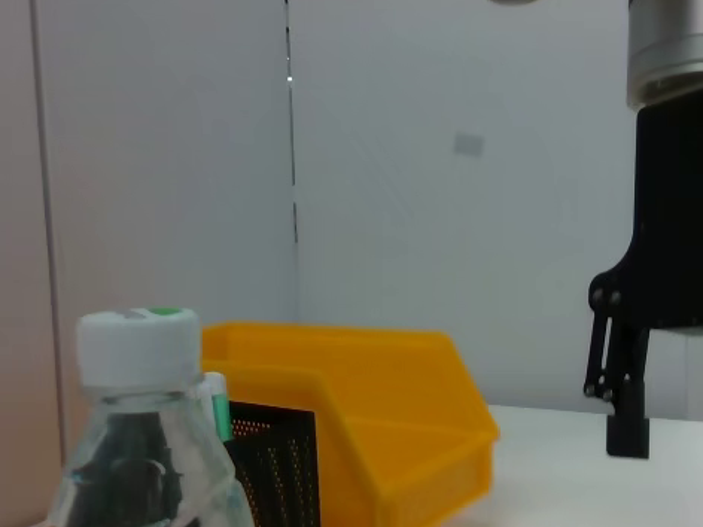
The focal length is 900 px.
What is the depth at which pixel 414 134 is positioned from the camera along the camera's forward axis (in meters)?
0.930

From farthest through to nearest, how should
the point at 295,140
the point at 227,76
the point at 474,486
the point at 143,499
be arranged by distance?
the point at 295,140 > the point at 227,76 > the point at 474,486 > the point at 143,499

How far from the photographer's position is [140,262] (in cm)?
72.0

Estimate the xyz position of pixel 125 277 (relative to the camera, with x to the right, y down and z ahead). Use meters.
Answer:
(-0.175, 0.011, 0.701)

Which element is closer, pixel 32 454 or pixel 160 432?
pixel 160 432

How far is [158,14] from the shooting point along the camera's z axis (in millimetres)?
745

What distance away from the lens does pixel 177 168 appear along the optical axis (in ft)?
2.528

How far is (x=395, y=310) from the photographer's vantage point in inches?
37.49

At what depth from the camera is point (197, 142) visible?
798 millimetres

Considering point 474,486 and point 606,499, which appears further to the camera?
point 606,499

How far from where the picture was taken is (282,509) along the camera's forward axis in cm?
39.0

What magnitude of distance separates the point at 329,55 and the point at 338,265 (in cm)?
22.0

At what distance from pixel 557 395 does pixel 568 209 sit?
183mm

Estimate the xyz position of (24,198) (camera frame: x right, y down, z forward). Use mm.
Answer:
(-216, -43, 602)

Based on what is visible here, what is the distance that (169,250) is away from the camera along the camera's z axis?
75.6 cm

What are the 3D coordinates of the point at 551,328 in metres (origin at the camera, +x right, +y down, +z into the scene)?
(0.196, 0.064, 0.892)

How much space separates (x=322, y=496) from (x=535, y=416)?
418 mm

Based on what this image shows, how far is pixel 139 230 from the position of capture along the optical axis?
71.8cm

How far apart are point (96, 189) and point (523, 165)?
1.382 feet

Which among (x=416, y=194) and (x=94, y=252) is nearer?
(x=94, y=252)

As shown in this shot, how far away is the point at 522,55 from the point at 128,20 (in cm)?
37.9

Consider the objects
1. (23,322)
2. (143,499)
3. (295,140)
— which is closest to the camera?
(143,499)

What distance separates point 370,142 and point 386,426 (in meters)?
0.435
